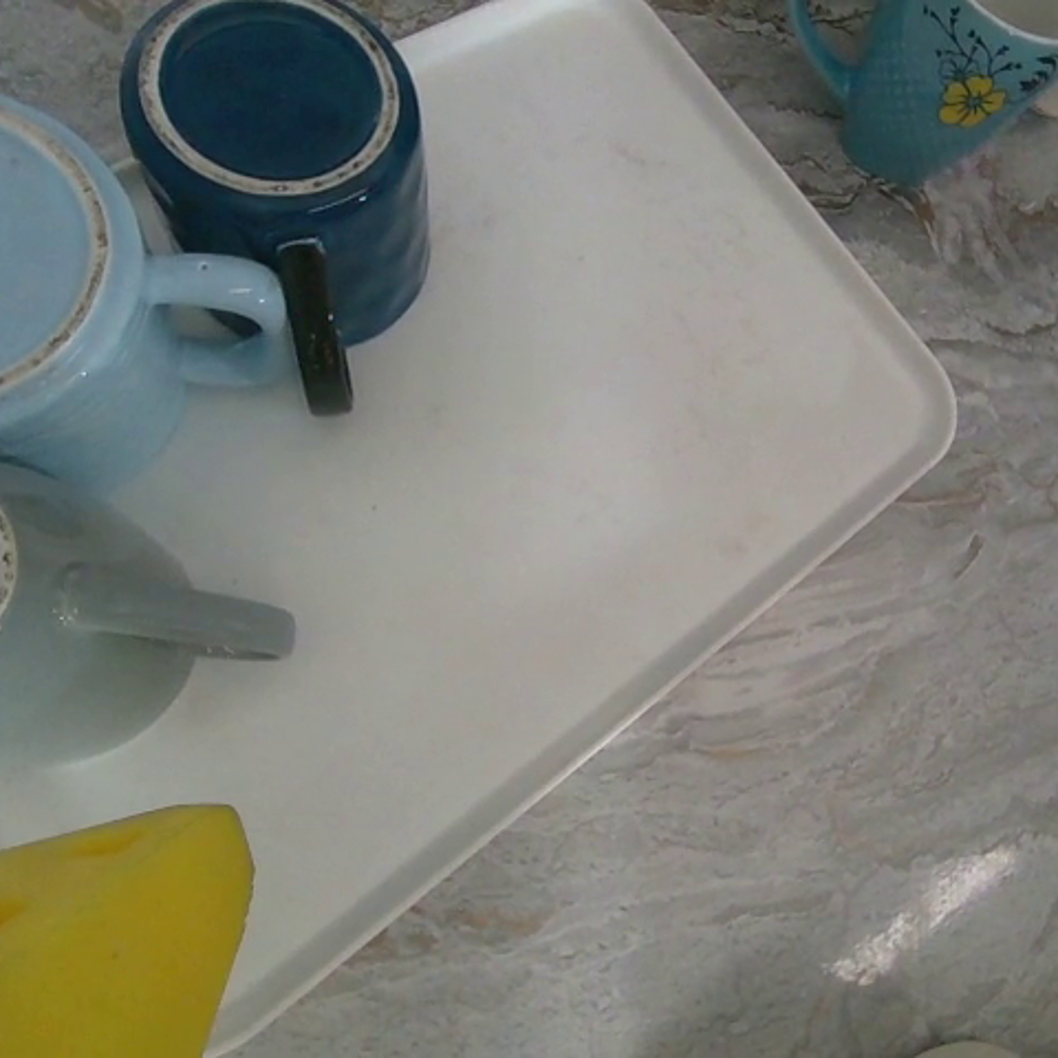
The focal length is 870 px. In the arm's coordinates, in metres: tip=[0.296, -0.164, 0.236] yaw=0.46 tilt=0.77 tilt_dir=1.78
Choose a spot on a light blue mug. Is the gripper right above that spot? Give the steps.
Light blue mug: at (34, 287)
Where the gripper would land: (517, 812)
Gap right in the picture ≈ -0.136 m
Gap up in the picture ≈ 0.130 m
Picture right, in the arm's axes = (cos(yaw), sin(yaw)) = (cos(0.46), sin(0.46)) = (0.896, 0.444)
Picture up, in the arm's axes = (-sin(yaw), cos(yaw)) = (-0.444, 0.896)
Move = gap right · picture right + gap up · picture up = -0.136 · (0.896, 0.444) + 0.130 · (-0.444, 0.896) = (-0.180, 0.056) m
New position = tip + move = (0.296, -0.164) + (-0.180, 0.056) = (0.116, -0.108) m
Distance to move = √((-0.180)² + 0.056²) = 0.189 m
Lined up (within 0.02 m)? 0.189 ≥ 0.02, so no
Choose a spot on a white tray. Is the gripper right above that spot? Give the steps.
White tray: at (596, 441)
Where the gripper would land: (517, 812)
Gap right in the picture ≈ 0.025 m
Gap up in the picture ≈ 0.137 m
Picture right, in the arm's axes = (cos(yaw), sin(yaw)) = (cos(0.46), sin(0.46)) = (0.896, 0.444)
Picture up, in the arm's axes = (-sin(yaw), cos(yaw)) = (-0.444, 0.896)
Move = gap right · picture right + gap up · picture up = 0.025 · (0.896, 0.444) + 0.137 · (-0.444, 0.896) = (-0.038, 0.134) m
New position = tip + move = (0.296, -0.164) + (-0.038, 0.134) = (0.258, -0.030) m
Distance to move = √((-0.038)² + 0.134²) = 0.139 m
Lined up (within 0.02 m)? 0.139 ≥ 0.02, so no
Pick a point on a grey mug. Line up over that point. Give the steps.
Grey mug: at (23, 640)
Where the gripper would land: (517, 812)
Gap right in the picture ≈ -0.118 m
Gap up in the picture ≈ 0.037 m
Picture right, in the arm's axes = (cos(yaw), sin(yaw)) = (cos(0.46), sin(0.46)) = (0.896, 0.444)
Picture up, in the arm's axes = (-sin(yaw), cos(yaw)) = (-0.444, 0.896)
Move = gap right · picture right + gap up · picture up = -0.118 · (0.896, 0.444) + 0.037 · (-0.444, 0.896) = (-0.122, -0.019) m
New position = tip + move = (0.296, -0.164) + (-0.122, -0.019) = (0.174, -0.183) m
Distance to move = √((-0.122)² + (-0.019)²) = 0.123 m
Lined up before the move (within 0.02 m)? 0.123 ≥ 0.02, so no
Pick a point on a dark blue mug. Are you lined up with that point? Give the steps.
Dark blue mug: at (276, 155)
Where the gripper would land: (517, 812)
Gap right in the picture ≈ -0.084 m
Gap up in the picture ≈ 0.180 m
Picture right, in the arm's axes = (cos(yaw), sin(yaw)) = (cos(0.46), sin(0.46)) = (0.896, 0.444)
Picture up, in the arm's axes = (-sin(yaw), cos(yaw)) = (-0.444, 0.896)
Move = gap right · picture right + gap up · picture up = -0.084 · (0.896, 0.444) + 0.180 · (-0.444, 0.896) = (-0.155, 0.124) m
New position = tip + move = (0.296, -0.164) + (-0.155, 0.124) = (0.141, -0.040) m
Distance to move = √((-0.155)² + 0.124²) = 0.198 m
Lined up (within 0.02 m)? 0.198 ≥ 0.02, so no
